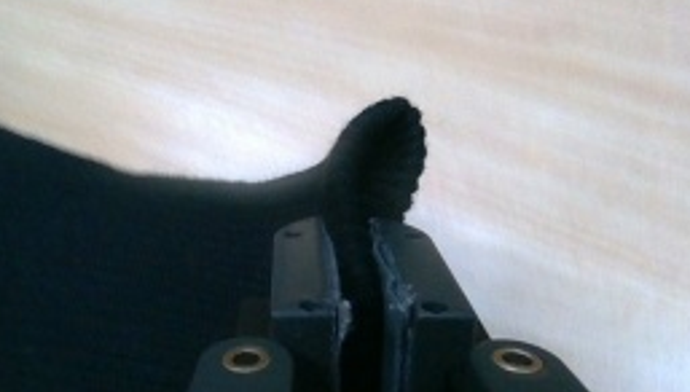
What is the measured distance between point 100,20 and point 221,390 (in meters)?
0.236

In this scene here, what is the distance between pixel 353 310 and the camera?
0.281ft

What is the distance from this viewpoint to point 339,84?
0.217 m

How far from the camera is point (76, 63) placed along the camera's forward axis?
240 mm

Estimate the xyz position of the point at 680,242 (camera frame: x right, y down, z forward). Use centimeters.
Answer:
(9.2, 1.3, 16.8)

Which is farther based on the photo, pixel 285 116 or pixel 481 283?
pixel 285 116

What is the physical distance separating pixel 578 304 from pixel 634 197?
0.040 metres

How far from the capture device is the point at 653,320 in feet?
0.510

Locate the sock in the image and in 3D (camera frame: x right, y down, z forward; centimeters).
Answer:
[44,285], at (-7.6, 2.3, 13.9)

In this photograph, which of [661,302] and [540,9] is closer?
[661,302]

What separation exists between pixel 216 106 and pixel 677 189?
15.2 cm

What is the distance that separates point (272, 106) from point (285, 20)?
0.158ft

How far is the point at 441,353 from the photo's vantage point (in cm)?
7.4

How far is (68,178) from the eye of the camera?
166 millimetres

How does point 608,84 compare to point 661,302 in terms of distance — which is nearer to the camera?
point 661,302

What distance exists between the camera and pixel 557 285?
163 mm

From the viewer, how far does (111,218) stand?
6.12 inches

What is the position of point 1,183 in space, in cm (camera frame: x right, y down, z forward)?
(-10.3, -0.4, 16.6)
